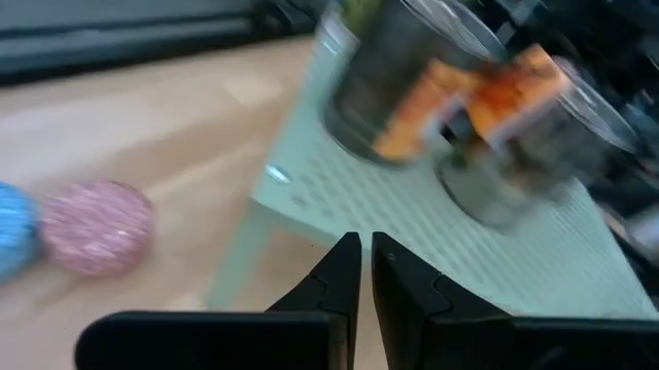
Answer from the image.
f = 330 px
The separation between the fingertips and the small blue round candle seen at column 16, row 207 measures 22.1 cm.
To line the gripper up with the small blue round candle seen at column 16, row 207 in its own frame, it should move 20.2 cm left and 2.3 cm down.
